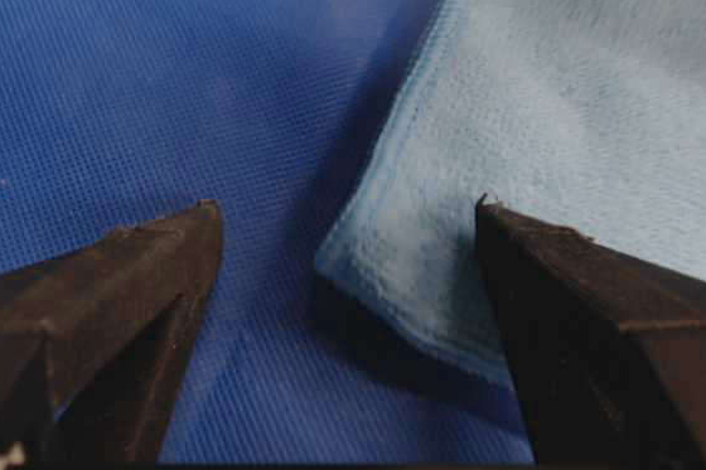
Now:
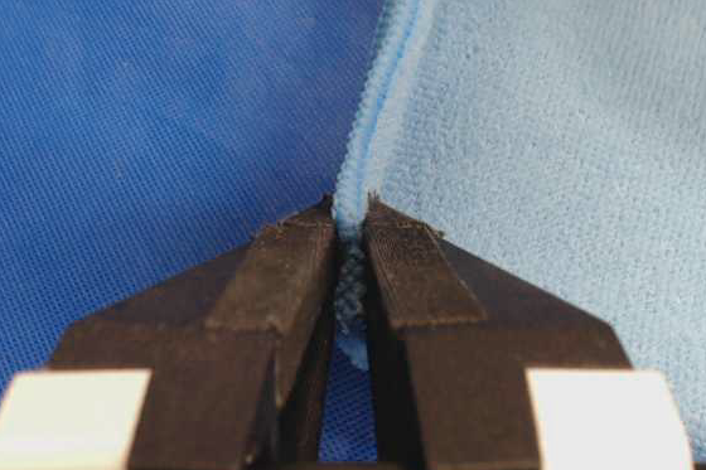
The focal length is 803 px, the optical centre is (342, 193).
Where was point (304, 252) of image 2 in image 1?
on the gripper
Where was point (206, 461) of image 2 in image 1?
on the gripper
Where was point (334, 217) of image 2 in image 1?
on the gripper
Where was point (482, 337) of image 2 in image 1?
on the gripper
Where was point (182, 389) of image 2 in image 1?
on the gripper
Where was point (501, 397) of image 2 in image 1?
on the gripper
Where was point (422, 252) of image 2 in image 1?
on the gripper
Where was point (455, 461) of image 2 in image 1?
on the gripper
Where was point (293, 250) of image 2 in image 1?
on the gripper
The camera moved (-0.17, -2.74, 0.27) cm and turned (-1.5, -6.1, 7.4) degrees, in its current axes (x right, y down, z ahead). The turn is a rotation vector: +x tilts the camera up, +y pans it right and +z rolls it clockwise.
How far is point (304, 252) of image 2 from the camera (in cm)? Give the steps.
Match in image 1: it moves with the camera, so can't triangulate
Depth by eye ≈ 11.5 cm
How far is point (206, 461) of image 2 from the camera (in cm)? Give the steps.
Match in image 1: it moves with the camera, so can't triangulate
Depth by eye ≈ 6.7 cm
